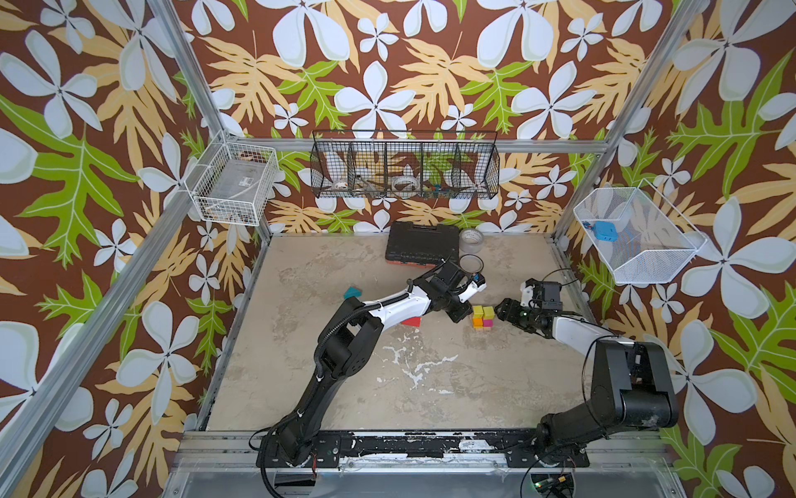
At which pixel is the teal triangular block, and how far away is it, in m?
(351, 291), 1.036 m
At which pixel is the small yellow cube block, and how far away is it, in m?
(489, 314), 0.928 m
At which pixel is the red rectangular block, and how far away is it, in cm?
(415, 321), 98.6 cm
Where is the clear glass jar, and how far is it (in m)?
(470, 240), 1.202 m
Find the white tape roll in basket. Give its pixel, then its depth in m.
(404, 182), 1.000 m
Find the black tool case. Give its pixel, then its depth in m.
(410, 243), 1.149 m
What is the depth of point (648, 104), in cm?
82.9
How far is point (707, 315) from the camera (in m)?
0.64
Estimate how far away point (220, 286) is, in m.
0.95
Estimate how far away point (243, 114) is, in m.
0.89
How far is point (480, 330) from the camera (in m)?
0.95
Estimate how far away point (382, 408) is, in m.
0.82
